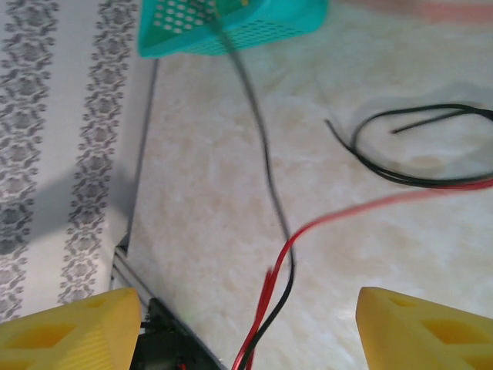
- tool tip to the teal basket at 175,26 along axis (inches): 15.7
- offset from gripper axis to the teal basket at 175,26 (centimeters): left by 9.7, then up by 9.3
